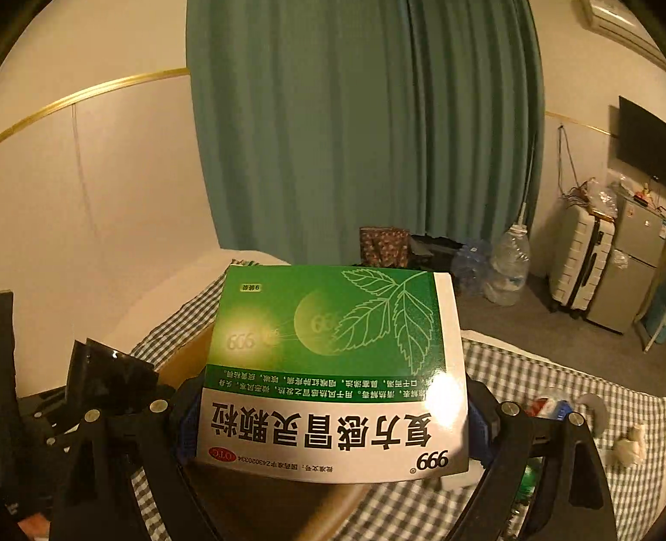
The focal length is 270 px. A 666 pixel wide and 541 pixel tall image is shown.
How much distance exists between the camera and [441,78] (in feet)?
4.539

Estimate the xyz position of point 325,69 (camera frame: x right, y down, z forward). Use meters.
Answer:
(-0.034, -0.853, 0.891)

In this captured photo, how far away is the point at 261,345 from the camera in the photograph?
0.089 metres

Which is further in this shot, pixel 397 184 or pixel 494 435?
pixel 397 184

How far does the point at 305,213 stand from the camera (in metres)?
1.053

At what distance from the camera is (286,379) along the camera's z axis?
83mm

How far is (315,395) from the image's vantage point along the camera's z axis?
8.0cm

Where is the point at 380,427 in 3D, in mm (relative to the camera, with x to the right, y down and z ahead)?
(15, 51, 74)

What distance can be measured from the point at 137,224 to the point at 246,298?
0.614 m

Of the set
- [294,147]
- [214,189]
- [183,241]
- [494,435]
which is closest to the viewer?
[494,435]

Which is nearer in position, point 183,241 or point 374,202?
point 183,241

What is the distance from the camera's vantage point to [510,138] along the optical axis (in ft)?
4.269

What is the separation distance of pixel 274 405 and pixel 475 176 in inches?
77.13

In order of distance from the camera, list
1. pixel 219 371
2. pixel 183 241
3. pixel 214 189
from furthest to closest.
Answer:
pixel 214 189, pixel 183 241, pixel 219 371

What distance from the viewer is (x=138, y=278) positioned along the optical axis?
54.1 cm

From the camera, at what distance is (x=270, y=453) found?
0.227 feet

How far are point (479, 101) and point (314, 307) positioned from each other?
1.940 metres

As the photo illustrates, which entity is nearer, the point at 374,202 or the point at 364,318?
the point at 364,318

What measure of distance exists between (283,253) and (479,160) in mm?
1470

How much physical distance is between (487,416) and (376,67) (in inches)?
63.85

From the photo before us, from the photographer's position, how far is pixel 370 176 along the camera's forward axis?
144.6 centimetres

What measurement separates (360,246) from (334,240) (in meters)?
0.402

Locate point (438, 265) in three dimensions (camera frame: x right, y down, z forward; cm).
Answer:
(68.2, -3.6, 162.9)
